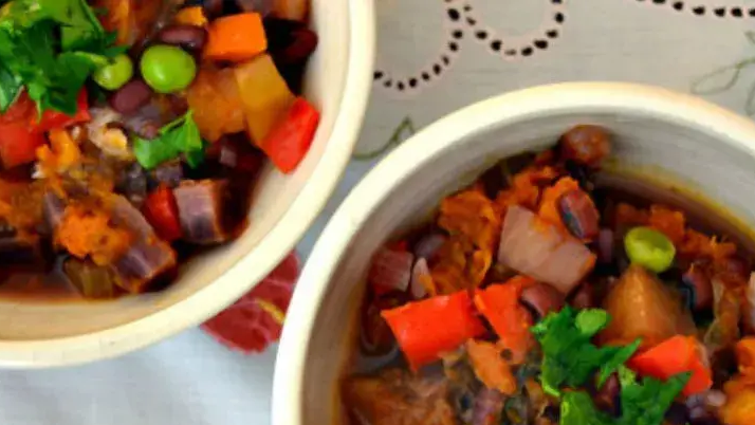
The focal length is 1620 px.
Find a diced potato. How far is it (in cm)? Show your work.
Pixel: (644, 311)
Endpoints: (605, 299), (695, 326)
Apparent span = √((695 − 605)² + (326 − 299)²) = 94 px
True span ≈ 1.7 cm
Depth = focal length × true span ÷ apparent span = 1620 × 1.7 ÷ 94 = 29.3 cm
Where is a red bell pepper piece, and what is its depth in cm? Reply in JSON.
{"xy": [23, 128], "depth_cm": 31.1}
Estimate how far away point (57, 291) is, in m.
0.317
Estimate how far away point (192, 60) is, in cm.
30.6
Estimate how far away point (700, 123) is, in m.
0.279
